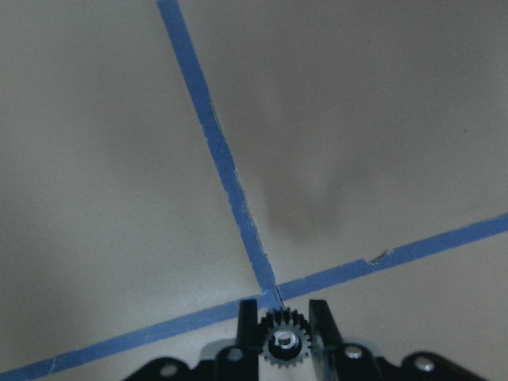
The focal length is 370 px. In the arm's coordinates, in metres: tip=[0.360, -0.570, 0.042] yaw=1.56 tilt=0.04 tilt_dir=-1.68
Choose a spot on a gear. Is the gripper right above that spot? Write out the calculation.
Gear: at (284, 329)
Going straight down, the gripper lands at: (282, 323)
Offset right in the picture: about 0.001 m
Offset up in the picture: about 0.004 m
Picture right, in the arm's axes = (cos(yaw), sin(yaw)) = (cos(1.56), sin(1.56)) = (0.011, 1.000)
Picture up, in the arm's axes = (-sin(yaw), cos(yaw)) = (-1.000, 0.011)
Move = offset right * picture right + offset up * picture up = 0.001 * (0.011, 1.000) + 0.004 * (-1.000, 0.011) = (-0.004, 0.001) m
New position = tip + move = (0.360, -0.570) + (-0.004, 0.001) = (0.356, -0.569) m
Distance to move = sqrt((-0.004)^2 + 0.001^2) = 0.004 m
Lined up (within 0.02 m)? 0.004 < 0.02, so yes
